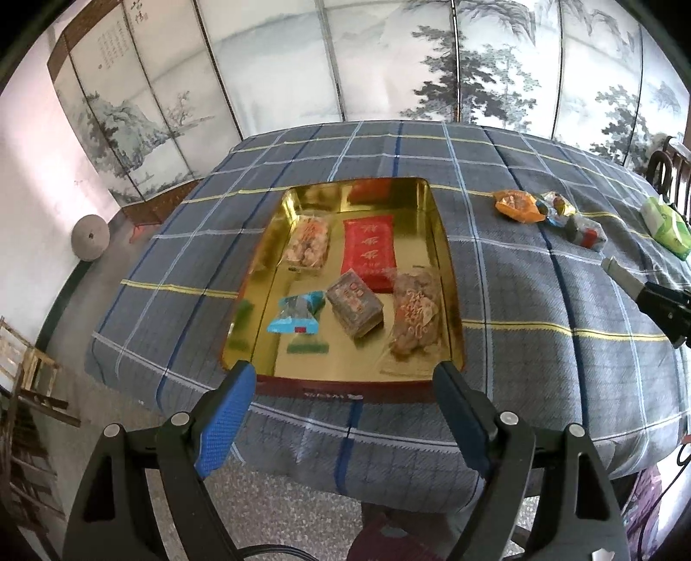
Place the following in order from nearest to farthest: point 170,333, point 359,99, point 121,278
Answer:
point 170,333
point 359,99
point 121,278

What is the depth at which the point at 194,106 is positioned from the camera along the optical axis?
36.03 inches

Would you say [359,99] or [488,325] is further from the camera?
[359,99]

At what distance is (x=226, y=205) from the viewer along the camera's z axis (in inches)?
16.24

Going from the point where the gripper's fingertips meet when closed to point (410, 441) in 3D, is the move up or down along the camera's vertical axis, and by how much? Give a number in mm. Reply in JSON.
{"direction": "down", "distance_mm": 73}

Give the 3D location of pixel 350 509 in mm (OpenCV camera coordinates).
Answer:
(16, 622, 577)

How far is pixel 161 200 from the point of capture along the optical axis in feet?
4.753

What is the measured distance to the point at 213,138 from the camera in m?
1.077

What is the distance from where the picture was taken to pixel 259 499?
0.616 meters

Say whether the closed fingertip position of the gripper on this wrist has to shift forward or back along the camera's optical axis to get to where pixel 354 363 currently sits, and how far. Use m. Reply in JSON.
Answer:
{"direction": "forward", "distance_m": 0.085}

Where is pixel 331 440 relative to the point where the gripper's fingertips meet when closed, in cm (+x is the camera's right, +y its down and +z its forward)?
(-1.0, 7.6, 4.8)

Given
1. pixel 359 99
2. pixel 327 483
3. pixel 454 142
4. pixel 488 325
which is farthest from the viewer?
pixel 359 99

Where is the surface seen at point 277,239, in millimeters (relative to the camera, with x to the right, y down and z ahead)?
(-74, -60, 286)

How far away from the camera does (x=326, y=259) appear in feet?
0.956

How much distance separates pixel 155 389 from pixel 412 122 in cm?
71.3

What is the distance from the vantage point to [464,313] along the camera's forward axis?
224mm

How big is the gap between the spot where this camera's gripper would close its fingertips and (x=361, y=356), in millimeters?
91

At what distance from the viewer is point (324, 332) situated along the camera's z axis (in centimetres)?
23.8

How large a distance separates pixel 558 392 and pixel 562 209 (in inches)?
10.42

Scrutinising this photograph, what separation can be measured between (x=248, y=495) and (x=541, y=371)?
34.25 inches

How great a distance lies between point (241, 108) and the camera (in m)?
0.929

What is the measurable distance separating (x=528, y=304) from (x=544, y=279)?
4.5 cm

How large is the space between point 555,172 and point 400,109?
2.512 feet

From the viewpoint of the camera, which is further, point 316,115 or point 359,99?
point 316,115

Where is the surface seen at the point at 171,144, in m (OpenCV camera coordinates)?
(-1.003, -0.861, 1.119)

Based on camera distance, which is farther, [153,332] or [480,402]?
[153,332]

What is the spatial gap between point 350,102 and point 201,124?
760 mm
